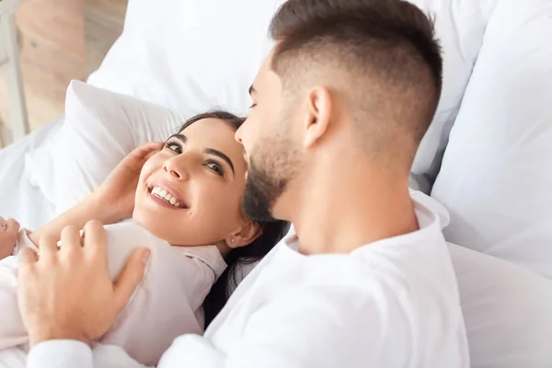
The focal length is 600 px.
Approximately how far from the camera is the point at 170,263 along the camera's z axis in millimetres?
1036

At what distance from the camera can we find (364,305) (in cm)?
71

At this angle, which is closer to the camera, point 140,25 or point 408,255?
point 408,255

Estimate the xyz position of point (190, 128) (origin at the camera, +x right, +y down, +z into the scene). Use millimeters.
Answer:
(-174, -114, 1223)

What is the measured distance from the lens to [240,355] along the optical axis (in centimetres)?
72

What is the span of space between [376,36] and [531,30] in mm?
446

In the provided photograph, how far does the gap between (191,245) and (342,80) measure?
0.53 metres

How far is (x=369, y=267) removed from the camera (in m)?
0.74

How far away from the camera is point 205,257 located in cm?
115

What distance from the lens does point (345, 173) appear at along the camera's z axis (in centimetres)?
78

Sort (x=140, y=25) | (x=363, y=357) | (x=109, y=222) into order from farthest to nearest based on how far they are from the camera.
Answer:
(x=140, y=25), (x=109, y=222), (x=363, y=357)

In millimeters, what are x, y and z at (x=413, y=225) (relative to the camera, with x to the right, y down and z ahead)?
(190, 58, 825)

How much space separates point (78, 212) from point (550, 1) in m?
1.00

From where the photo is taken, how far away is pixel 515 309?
0.95 meters

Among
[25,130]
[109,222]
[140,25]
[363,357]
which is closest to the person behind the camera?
[363,357]

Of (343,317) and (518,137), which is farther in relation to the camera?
(518,137)

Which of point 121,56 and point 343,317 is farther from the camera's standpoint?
point 121,56

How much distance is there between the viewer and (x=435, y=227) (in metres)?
0.81

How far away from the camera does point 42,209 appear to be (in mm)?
1442

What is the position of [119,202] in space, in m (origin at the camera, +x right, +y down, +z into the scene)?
(-0.34, 0.04, 1.29)

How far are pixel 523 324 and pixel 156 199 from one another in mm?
671

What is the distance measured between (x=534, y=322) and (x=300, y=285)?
1.31ft

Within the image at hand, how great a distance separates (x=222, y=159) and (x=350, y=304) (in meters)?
0.52
